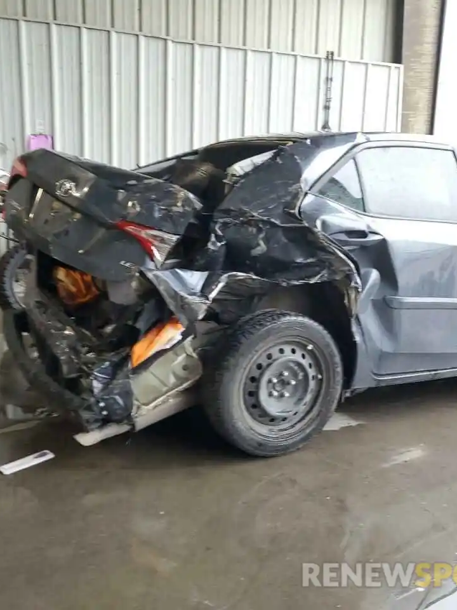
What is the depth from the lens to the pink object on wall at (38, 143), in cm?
756.6
